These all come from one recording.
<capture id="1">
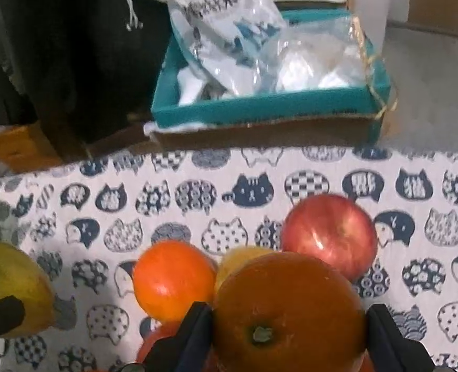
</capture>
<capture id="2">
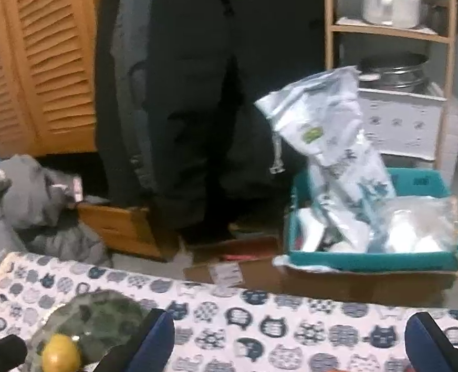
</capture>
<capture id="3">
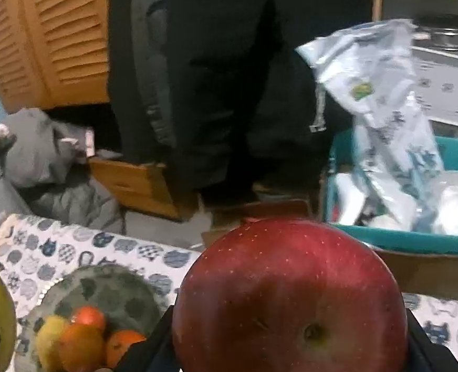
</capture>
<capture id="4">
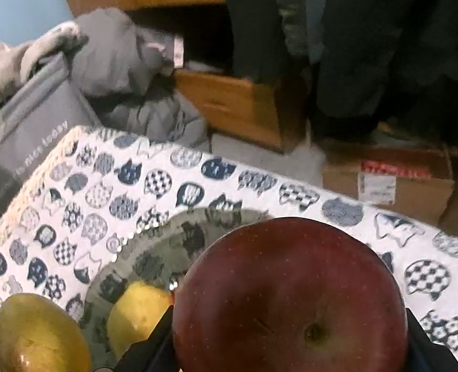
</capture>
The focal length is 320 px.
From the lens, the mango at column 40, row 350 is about 12.8 centimeters away.
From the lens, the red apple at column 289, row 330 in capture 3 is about 7.7 centimeters away.
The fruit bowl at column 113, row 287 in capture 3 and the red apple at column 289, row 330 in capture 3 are 41.8 centimeters apart.
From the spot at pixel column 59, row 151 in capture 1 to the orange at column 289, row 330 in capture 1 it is 95.8 centimeters.
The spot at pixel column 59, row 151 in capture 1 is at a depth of 87.3 centimeters.
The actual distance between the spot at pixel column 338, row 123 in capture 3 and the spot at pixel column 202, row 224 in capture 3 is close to 55.4 centimeters.
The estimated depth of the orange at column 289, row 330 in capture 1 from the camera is 9.0 centimeters.
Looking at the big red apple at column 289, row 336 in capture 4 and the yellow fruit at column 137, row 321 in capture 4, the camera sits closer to the big red apple.
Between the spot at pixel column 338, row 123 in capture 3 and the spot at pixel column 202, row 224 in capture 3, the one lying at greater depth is the spot at pixel column 202, row 224 in capture 3.
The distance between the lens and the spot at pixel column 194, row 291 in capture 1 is 22.4 centimeters.
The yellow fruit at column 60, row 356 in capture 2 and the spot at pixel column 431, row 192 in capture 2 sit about 81.9 centimeters from each other.
